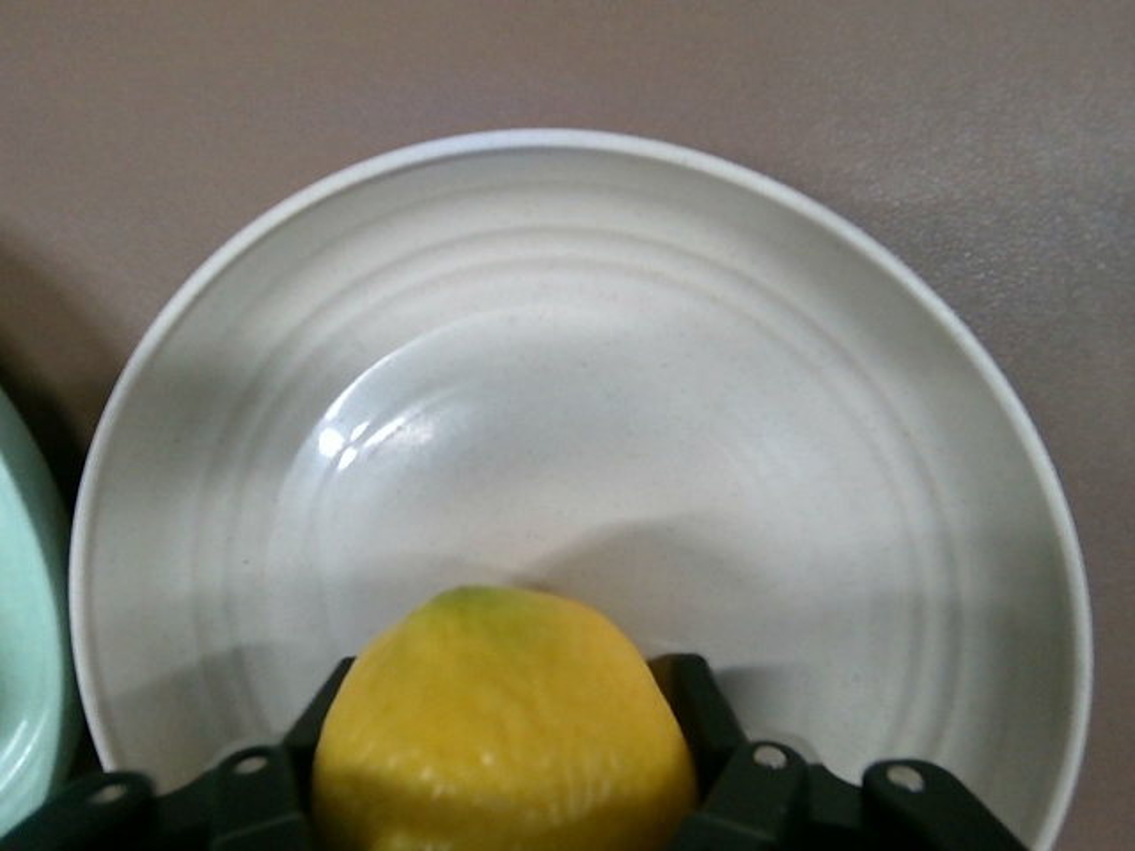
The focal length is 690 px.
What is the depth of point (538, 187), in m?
0.126
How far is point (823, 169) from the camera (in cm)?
13.2
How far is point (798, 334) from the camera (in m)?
0.130
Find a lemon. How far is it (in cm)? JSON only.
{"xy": [504, 726], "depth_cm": 9.8}
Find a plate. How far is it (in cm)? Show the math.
Pixel: (586, 426)
Edges: (95, 441), (1066, 508)
Size in pixels = sqrt((1066 - 95)^2 + (508 - 441)^2) = 973 px
Real size ≈ 19.4 cm
Depth = focal length * real size / size in pixels = 690 * 19.4 / 973 = 13.8 cm
